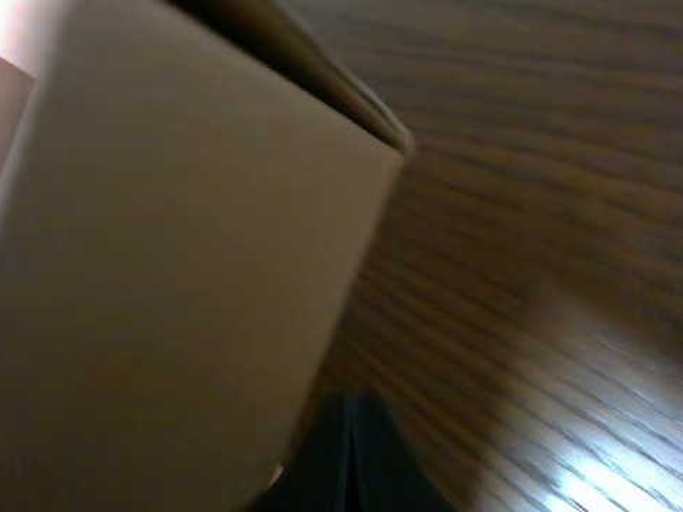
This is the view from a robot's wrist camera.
Query: The spot at (598,70) — depth? Reply in plain English.
Result: Roughly 10.0 cm from the viewpoint.
Query: I'd like the distance from the camera to the spot at (646,130). Reply in plain English.
Result: Close to 9.4 cm.
Query: Which is at a greater distance from the camera, the spot at (337,452) or the spot at (535,390)? Reply in plain English.
Result: The farther one is the spot at (535,390).
Query: What's the depth to the spot at (606,451)? Reply in plain English.
Result: Approximately 10.2 cm.
Query: What's the distance to the spot at (650,477) from the camera position? Reply in plain English.
Result: Maybe 9.6 cm.
